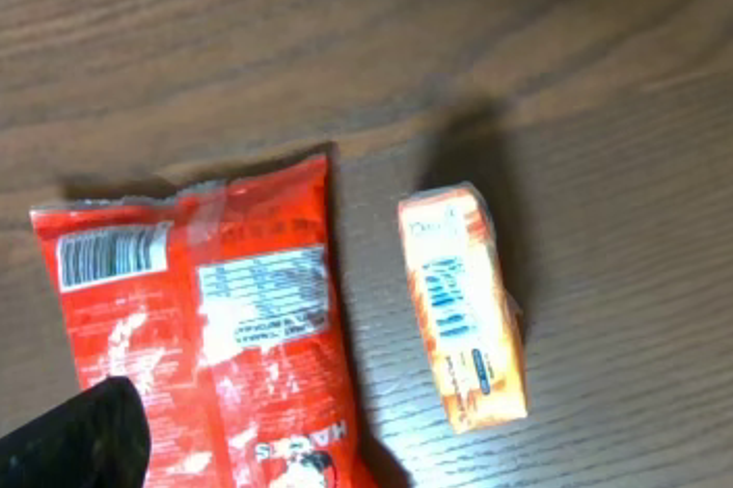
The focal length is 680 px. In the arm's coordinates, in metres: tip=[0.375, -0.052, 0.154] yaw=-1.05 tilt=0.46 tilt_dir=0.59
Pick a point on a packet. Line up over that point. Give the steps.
Packet: pixel (457, 291)
Spot straight below the gripper: (481, 302)
Offset right in the picture: about -0.007 m
Offset up in the picture: about 0.003 m
Picture right, in the arm's axes = (cos(yaw), sin(yaw)) = (cos(-1.05), sin(-1.05)) = (0.498, -0.867)
Picture up, in the arm's axes = (-sin(yaw), cos(yaw)) = (0.867, 0.498)
Move = offset right * picture right + offset up * picture up = -0.007 * (0.498, -0.867) + 0.003 * (0.867, 0.498) = (-0.001, 0.008) m
New position = tip + move = (0.375, -0.052) + (-0.001, 0.008) = (0.374, -0.044) m
Length of the move = sqrt((-0.001)^2 + 0.008^2) = 0.008 m
Lined up before the move (within 0.02 m)? 0.008 < 0.02, so yes
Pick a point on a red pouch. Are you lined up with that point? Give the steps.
Red pouch: pixel (189, 273)
Spot straight below the gripper: (481, 302)
Offset right in the picture: about -0.100 m
Offset up in the picture: about 0.006 m
Picture right, in the arm's axes = (cos(yaw), sin(yaw)) = (cos(-1.05), sin(-1.05)) = (0.498, -0.867)
Picture up, in the arm's axes = (-sin(yaw), cos(yaw)) = (0.867, 0.498)
Move = offset right * picture right + offset up * picture up = -0.100 * (0.498, -0.867) + 0.006 * (0.867, 0.498) = (-0.045, 0.090) m
New position = tip + move = (0.375, -0.052) + (-0.045, 0.090) = (0.330, 0.038) m
Length of the move = sqrt((-0.045)^2 + 0.090^2) = 0.101 m
Lined up (within 0.02 m)? 0.101 >= 0.02, so no
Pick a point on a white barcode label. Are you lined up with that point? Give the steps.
White barcode label: pixel (106, 254)
Spot straight below the gripper: (481, 302)
Offset right in the picture: about -0.131 m
Offset up in the picture: about 0.012 m
Picture right, in the arm's axes = (cos(yaw), sin(yaw)) = (cos(-1.05), sin(-1.05)) = (0.498, -0.867)
Picture up, in the arm's axes = (-sin(yaw), cos(yaw)) = (0.867, 0.498)
Move = offset right * picture right + offset up * picture up = -0.131 * (0.498, -0.867) + 0.012 * (0.867, 0.498) = (-0.055, 0.120) m
New position = tip + move = (0.375, -0.052) + (-0.055, 0.120) = (0.320, 0.068) m
Length of the move = sqrt((-0.055)^2 + 0.120^2) = 0.132 m
Lined up (within 0.02 m)? 0.132 >= 0.02, so no
